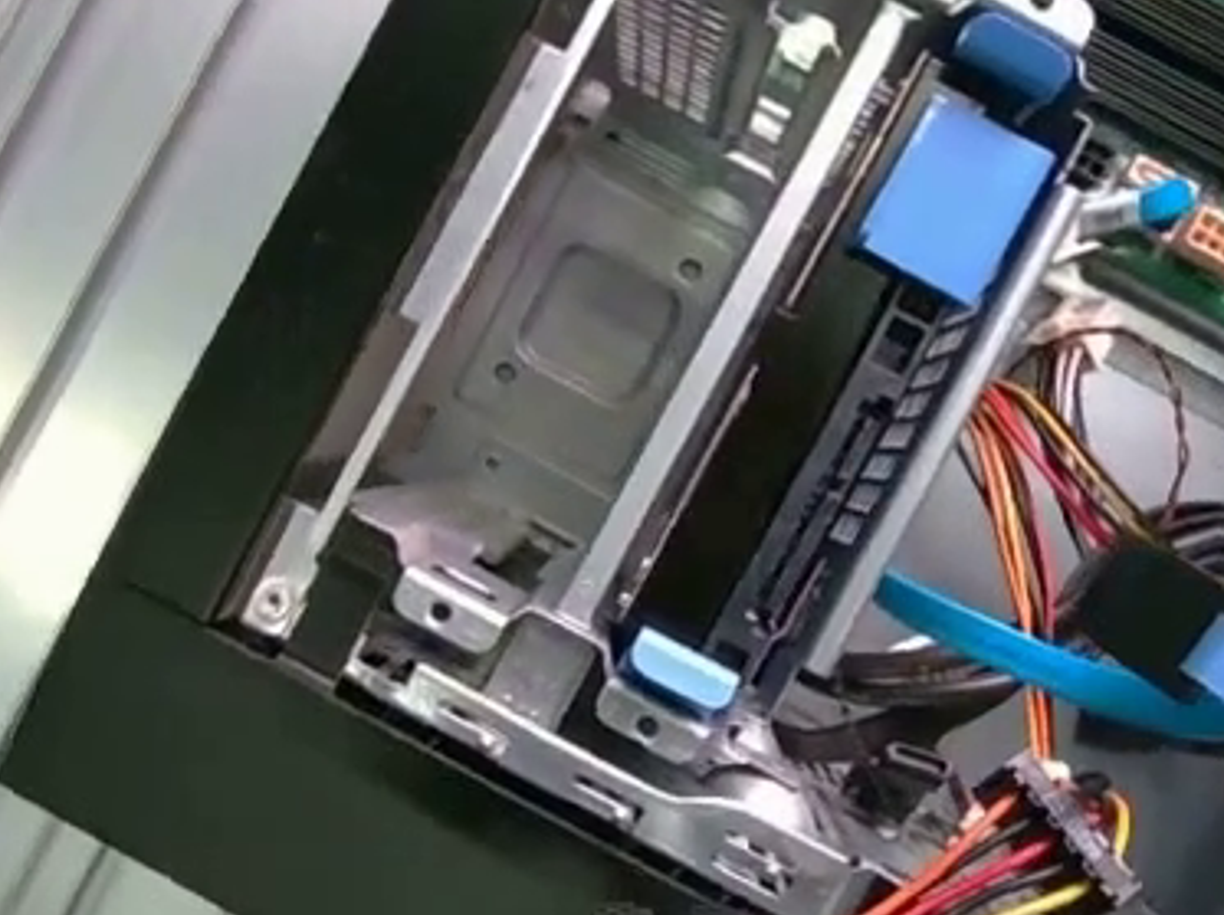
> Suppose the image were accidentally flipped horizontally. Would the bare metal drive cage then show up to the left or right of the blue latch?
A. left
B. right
B
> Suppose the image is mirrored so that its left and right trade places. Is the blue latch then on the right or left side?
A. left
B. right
A
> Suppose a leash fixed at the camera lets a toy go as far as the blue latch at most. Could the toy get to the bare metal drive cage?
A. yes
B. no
B
